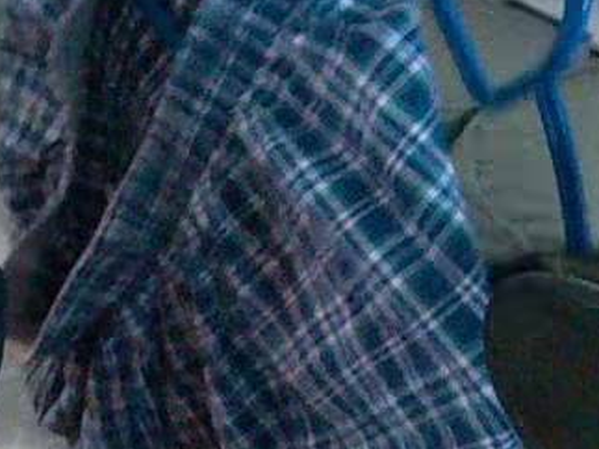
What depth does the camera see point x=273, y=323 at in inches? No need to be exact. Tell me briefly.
The depth at point x=273, y=323 is 12 inches.
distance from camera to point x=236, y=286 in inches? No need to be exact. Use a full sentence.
From the viewpoint of this photo, point x=236, y=286 is 12 inches away.
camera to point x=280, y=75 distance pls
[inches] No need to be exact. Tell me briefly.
The range from the camera to point x=280, y=75 is 11 inches.
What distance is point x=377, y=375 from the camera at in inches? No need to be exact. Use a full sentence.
The estimated depth of point x=377, y=375 from the camera is 10 inches.
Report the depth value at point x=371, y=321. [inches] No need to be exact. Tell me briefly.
Point x=371, y=321 is at a depth of 10 inches.
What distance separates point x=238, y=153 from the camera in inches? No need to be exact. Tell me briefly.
The z-distance from the camera to point x=238, y=153 is 11 inches.
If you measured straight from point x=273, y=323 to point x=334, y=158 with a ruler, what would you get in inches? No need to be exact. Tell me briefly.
Point x=273, y=323 and point x=334, y=158 are 3 inches apart.
